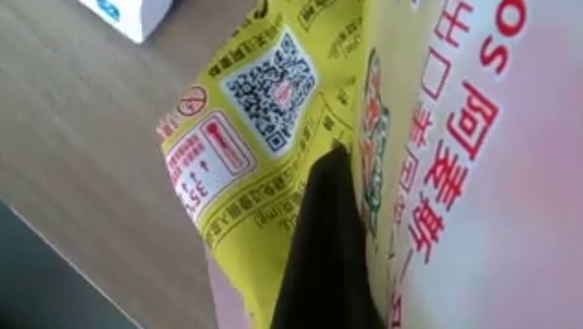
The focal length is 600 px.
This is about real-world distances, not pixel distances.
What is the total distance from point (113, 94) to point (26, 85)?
0.05m

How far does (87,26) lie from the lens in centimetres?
39.2

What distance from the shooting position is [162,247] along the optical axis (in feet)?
1.24

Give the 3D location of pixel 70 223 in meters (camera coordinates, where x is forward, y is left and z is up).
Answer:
(0.369, 0.136, -0.037)

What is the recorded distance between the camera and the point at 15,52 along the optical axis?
15.05 inches

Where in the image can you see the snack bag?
(545,153)

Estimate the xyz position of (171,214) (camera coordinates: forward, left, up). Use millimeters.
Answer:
(381, 76, -32)

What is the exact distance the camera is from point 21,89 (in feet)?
1.24

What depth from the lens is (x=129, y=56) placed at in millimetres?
394

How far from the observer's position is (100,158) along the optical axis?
379 millimetres

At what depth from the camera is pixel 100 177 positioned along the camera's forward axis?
0.38 m

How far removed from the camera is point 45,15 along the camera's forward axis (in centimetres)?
38.9
